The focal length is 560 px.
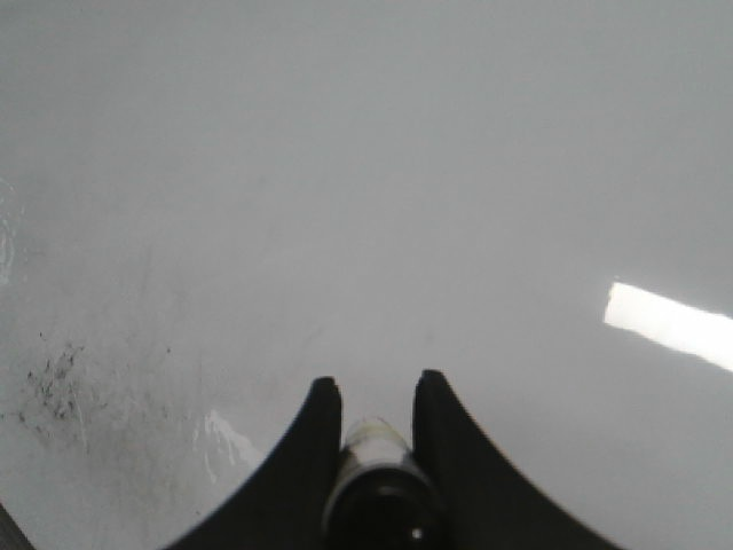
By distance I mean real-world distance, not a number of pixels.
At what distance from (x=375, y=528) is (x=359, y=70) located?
35.3 cm

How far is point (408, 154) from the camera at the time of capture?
33.8cm

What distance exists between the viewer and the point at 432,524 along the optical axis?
66 mm

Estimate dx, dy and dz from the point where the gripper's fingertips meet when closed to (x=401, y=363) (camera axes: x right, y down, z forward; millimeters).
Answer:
(14, 18, 161)

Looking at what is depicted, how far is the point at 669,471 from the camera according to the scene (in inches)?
8.63

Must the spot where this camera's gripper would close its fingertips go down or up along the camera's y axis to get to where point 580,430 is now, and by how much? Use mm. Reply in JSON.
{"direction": "down", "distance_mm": 38}

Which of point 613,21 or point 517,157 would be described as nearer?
point 517,157

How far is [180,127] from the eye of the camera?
422mm

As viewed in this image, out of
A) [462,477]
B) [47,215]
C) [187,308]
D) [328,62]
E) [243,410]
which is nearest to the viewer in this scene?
[462,477]

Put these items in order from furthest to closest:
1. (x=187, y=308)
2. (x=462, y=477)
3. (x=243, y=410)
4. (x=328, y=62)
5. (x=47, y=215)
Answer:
(x=47, y=215)
(x=328, y=62)
(x=187, y=308)
(x=243, y=410)
(x=462, y=477)

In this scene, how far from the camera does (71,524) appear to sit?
0.976 feet

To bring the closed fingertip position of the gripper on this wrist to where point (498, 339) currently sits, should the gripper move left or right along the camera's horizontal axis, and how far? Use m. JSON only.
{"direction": "right", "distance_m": 0.060}

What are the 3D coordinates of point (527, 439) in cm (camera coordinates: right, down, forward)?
(6.7, 7.6, 24.2)

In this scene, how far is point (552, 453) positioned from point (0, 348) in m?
0.353

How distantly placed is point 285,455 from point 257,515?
0.59 inches

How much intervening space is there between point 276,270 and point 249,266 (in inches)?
0.80

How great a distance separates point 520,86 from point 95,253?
0.301 m

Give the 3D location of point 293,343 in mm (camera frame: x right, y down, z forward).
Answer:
(-42, 43, 304)

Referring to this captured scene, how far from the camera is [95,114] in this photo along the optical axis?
1.530 ft

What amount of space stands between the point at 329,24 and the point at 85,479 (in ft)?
1.101

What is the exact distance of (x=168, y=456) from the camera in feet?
0.978

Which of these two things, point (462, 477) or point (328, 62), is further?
point (328, 62)

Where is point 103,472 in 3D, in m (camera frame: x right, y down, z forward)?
(-0.145, 0.113, 0.306)

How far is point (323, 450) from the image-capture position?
0.274 ft

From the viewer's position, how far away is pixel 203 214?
37.3 cm

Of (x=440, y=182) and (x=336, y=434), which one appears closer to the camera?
(x=336, y=434)

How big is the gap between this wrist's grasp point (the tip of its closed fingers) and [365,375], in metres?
0.166
